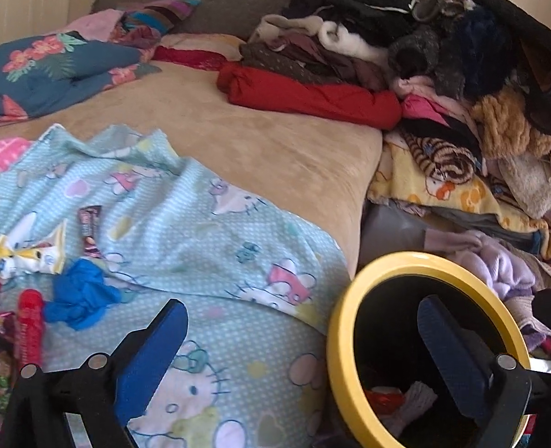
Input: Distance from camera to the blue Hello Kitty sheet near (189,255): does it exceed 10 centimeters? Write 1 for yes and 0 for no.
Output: 1
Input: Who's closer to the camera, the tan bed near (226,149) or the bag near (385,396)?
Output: The bag.
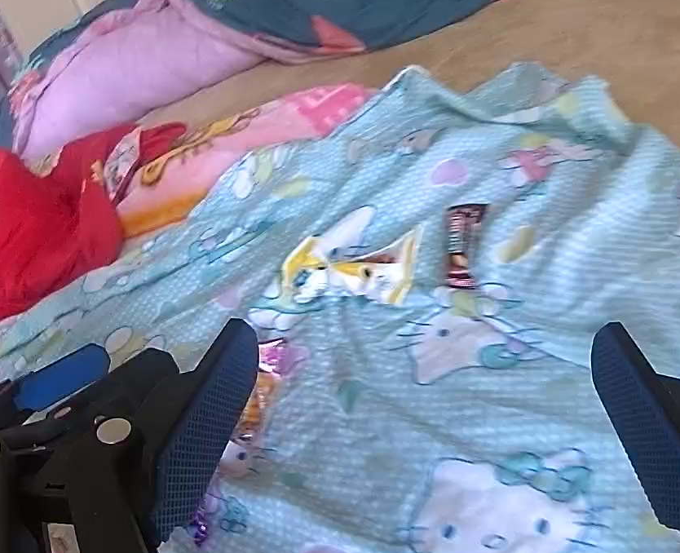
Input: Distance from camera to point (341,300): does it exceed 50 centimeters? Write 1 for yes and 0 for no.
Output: 0
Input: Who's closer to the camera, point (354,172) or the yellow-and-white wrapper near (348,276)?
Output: The yellow-and-white wrapper near (348,276).
